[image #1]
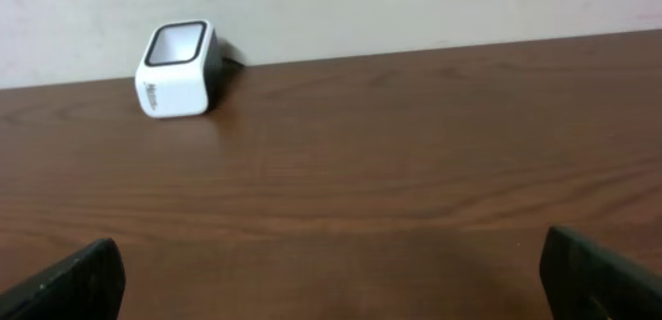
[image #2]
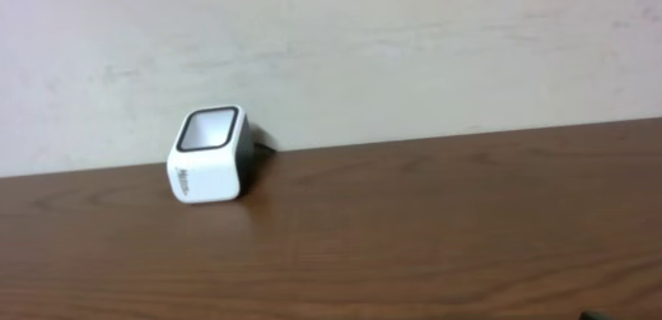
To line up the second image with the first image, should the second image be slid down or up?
up
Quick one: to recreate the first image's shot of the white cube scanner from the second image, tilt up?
no
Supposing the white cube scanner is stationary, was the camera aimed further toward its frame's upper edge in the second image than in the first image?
yes
